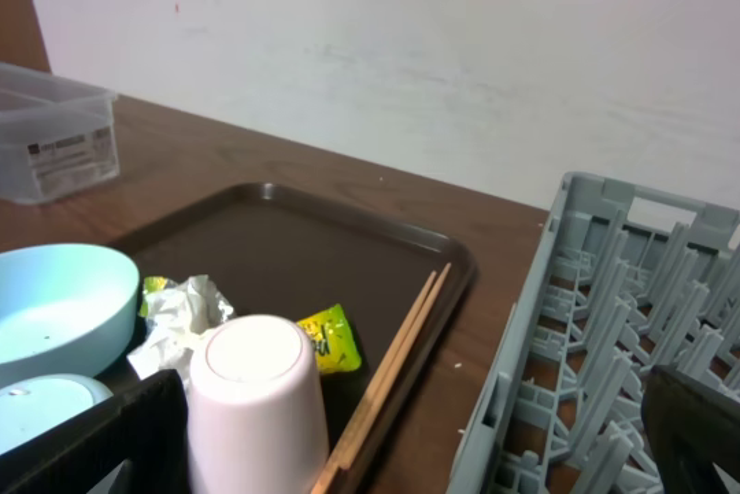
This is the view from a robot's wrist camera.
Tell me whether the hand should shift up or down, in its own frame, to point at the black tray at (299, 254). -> down
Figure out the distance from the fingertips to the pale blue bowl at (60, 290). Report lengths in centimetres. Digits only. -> 34.6
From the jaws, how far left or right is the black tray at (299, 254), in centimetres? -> 11.8 to the left
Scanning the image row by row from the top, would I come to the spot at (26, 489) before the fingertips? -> no
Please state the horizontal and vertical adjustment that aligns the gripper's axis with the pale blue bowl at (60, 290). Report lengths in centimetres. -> 26.2 to the left, 9.2 down
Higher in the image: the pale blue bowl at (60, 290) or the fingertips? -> the pale blue bowl at (60, 290)
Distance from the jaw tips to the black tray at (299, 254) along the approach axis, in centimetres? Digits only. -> 32.0
